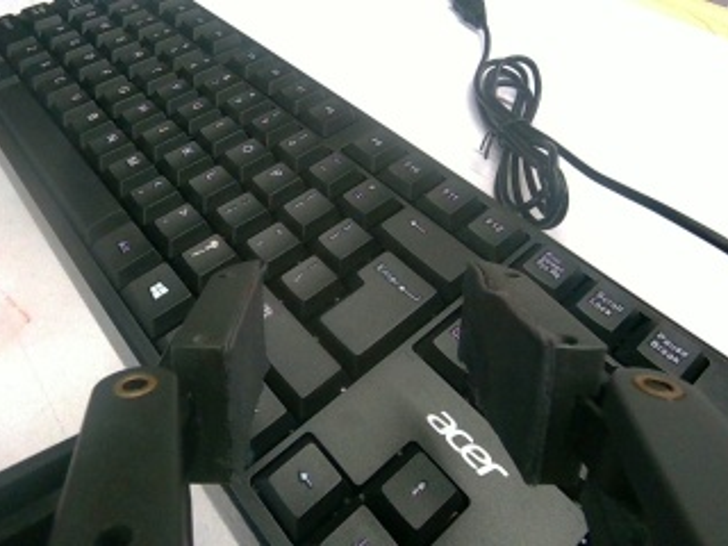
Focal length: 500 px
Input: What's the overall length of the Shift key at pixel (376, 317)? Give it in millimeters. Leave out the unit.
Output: 35
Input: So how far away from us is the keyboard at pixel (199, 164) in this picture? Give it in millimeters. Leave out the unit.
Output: 186
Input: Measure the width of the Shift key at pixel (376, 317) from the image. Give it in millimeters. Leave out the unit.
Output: 20
